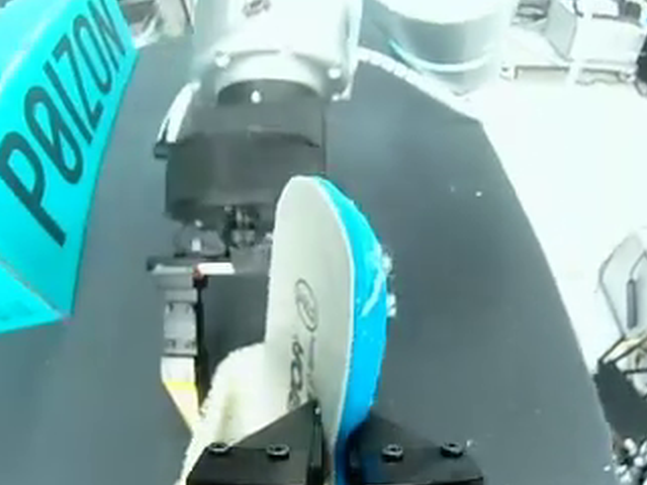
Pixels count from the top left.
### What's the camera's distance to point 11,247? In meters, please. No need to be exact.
0.24 meters.

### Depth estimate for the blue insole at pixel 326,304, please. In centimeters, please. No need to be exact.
11 centimeters.

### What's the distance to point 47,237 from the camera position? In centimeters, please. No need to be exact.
29 centimeters.

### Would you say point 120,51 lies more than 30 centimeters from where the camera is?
Yes.

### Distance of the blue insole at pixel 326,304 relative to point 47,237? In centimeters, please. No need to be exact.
28 centimeters.

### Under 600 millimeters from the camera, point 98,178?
Yes.

